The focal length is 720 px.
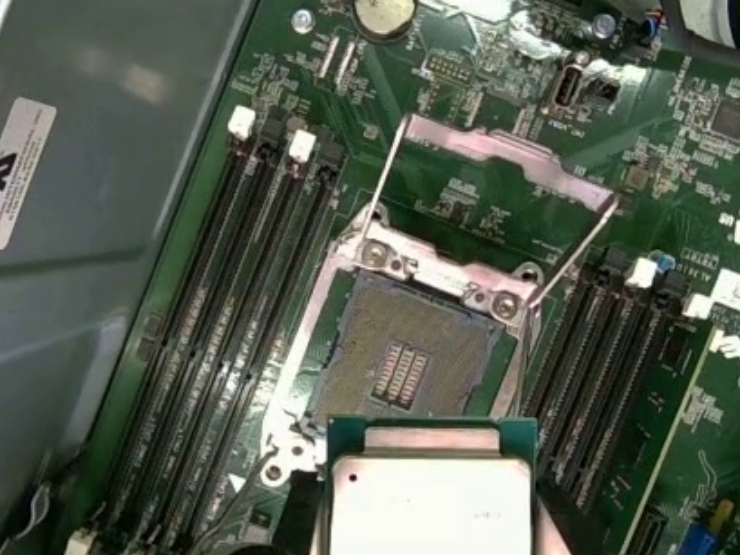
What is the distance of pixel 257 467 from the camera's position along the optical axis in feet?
0.812

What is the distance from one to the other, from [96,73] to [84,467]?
154 mm

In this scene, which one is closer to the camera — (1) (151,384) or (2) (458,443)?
(2) (458,443)

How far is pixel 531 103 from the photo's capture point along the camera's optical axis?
0.239 meters

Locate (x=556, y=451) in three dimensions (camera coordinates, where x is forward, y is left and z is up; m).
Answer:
(0.245, -0.063, -0.058)

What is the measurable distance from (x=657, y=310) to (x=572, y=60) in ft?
0.282

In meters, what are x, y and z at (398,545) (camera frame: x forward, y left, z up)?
(0.150, -0.006, -0.055)

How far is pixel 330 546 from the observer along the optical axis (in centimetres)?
15.0

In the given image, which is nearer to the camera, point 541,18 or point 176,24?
point 176,24

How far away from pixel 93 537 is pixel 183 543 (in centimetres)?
3.0

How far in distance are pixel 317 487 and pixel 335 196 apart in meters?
0.117

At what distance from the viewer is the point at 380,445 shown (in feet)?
0.501

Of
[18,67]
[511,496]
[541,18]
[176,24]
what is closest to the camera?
[18,67]

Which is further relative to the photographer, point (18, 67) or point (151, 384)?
point (151, 384)

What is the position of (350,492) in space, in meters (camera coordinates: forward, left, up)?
(0.149, 0.004, -0.044)

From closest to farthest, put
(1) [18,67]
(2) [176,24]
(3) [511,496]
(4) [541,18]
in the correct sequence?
(1) [18,67] < (3) [511,496] < (2) [176,24] < (4) [541,18]

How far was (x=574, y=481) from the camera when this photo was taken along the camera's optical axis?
0.246 metres

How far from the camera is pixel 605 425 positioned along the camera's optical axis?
243 millimetres

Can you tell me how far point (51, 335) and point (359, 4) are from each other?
139 millimetres

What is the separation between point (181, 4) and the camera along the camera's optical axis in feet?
0.585

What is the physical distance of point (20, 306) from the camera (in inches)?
6.31

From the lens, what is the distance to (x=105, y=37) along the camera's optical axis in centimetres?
14.6

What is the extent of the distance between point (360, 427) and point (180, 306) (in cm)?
11.1
